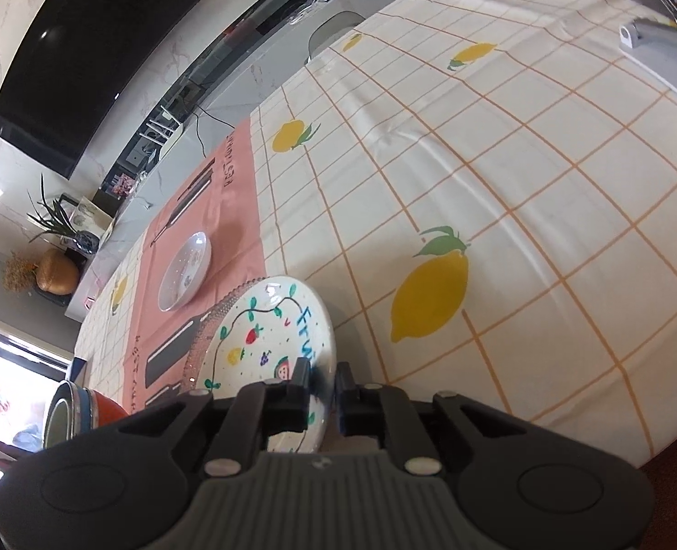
Q1. What distance separates the large dark television near (84,67) from the spot at pixel (550,91)?
A1. 177.7 centimetres

Q2. Estimate depth: the large dark television near (84,67).
A2. 102.3 centimetres

Q3. Next: the spot at pixel (167,87) or the spot at pixel (530,259), which is closer to the camera?
A3. the spot at pixel (530,259)

Q4. What is the distance between the camera and the spot at pixel (550,91)?
A4. 17.0 centimetres

